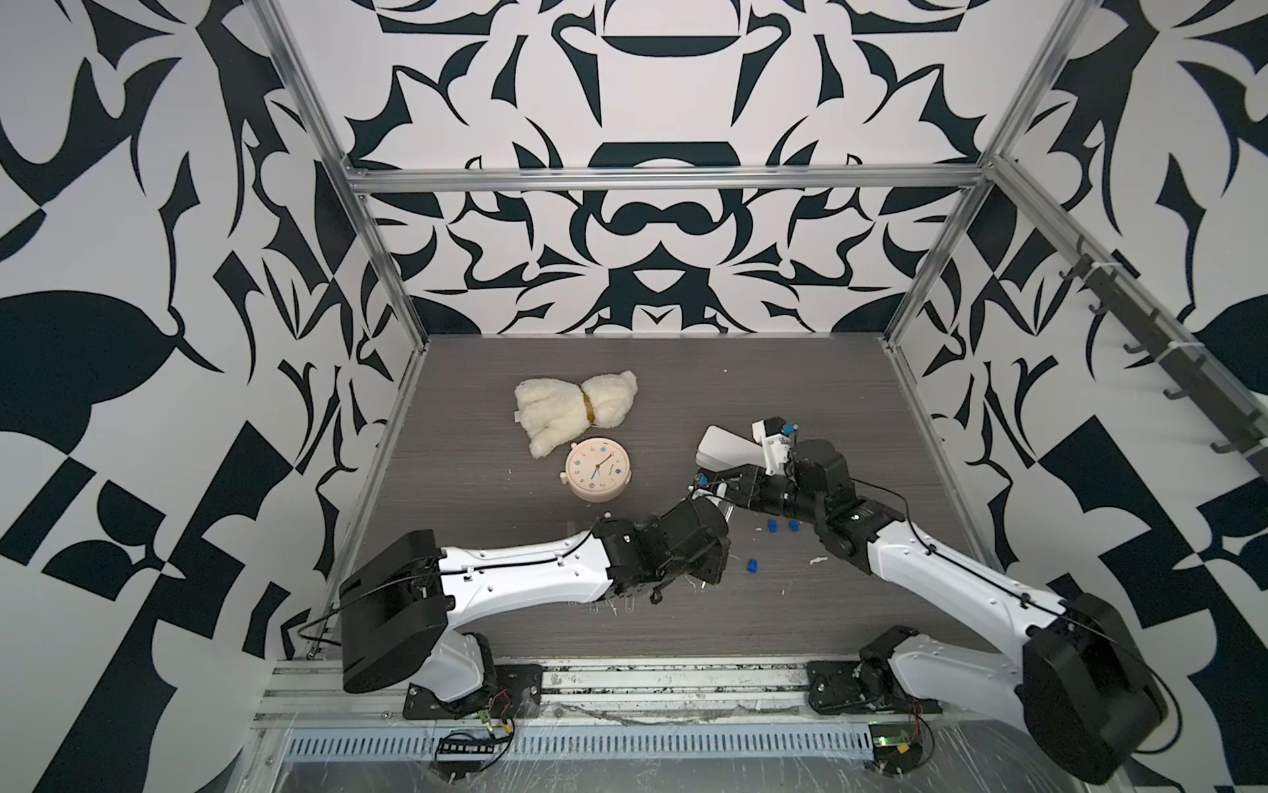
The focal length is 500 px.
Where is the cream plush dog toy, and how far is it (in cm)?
(551, 412), 96.4 cm
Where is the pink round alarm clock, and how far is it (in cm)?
(598, 468), 96.9 cm
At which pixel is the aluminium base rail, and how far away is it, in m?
(745, 696), 0.756 m
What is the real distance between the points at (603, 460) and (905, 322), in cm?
81.4
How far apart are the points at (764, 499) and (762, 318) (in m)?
0.618
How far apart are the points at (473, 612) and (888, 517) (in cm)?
48.5
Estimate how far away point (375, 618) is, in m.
0.444
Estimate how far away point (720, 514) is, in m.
0.624
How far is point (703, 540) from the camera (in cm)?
58.8
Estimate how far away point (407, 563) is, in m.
0.436
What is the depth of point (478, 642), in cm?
66.5
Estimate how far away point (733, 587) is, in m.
0.859
